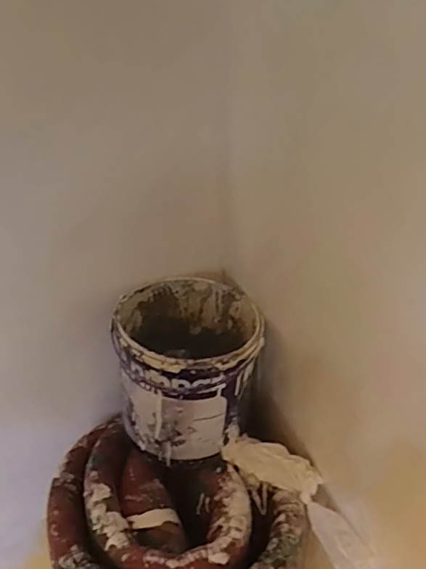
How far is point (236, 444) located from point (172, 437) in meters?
0.097

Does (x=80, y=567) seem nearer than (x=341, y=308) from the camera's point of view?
Yes

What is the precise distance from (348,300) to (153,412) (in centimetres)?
27.3

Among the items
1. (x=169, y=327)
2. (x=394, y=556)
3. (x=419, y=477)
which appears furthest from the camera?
(x=169, y=327)

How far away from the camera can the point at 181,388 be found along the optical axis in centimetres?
59.0

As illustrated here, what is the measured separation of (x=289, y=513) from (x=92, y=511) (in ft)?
0.769

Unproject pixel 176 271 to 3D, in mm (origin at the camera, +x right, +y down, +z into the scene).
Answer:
(-45, -16, 681)

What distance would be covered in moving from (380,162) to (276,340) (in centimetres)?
24.4

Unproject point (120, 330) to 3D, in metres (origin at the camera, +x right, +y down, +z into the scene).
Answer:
(-0.108, 0.055, 0.628)

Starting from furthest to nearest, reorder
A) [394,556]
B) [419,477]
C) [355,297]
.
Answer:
[355,297]
[394,556]
[419,477]

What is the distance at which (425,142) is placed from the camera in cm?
56.5

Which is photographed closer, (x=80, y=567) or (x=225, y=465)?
(x=80, y=567)

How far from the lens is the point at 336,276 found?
626mm

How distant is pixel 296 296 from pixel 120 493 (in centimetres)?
32.9

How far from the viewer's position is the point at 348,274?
0.630 meters

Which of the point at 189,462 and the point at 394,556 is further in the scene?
the point at 189,462

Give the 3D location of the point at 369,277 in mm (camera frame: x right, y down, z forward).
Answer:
(189, -8, 635)

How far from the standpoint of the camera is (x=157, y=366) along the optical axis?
58.8 cm

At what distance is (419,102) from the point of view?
1.775ft

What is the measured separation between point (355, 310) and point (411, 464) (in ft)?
0.748

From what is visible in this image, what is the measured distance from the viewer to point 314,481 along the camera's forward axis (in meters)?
0.639

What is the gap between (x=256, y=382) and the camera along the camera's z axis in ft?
2.309

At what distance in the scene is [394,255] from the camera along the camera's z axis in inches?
24.59
